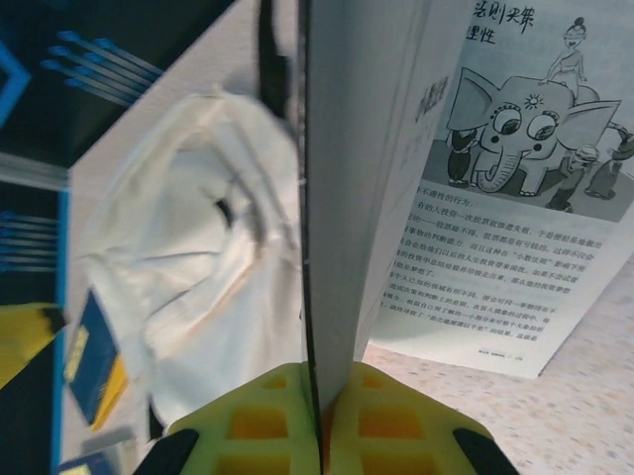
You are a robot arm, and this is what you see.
Depth of the spot at <584, 263> from the viewer?
(A) 216mm
(B) 117mm
(A)
Say the depth of the black book at <333, 197>.
(A) 26mm
(B) 54mm
(B)
What's the spatial distance between the spot at <71, 160> and the black book at <333, 197>?
(A) 967mm
(B) 2087mm
(C) 658mm
(D) 1420mm
(A)
Depth comparison between the spot at <71, 160> and the spot at <194, 349>: which is farther?
(A) the spot at <71, 160>
(B) the spot at <194, 349>
(A)
I want to know how far the spot at <14, 244> is from the camera.
(A) 1190mm
(B) 789mm
(B)
How far into the scene is the spot at <463, 429>, counting from the camera?
(A) 30mm
(B) 62mm
(C) 14mm
(D) 128mm
(B)
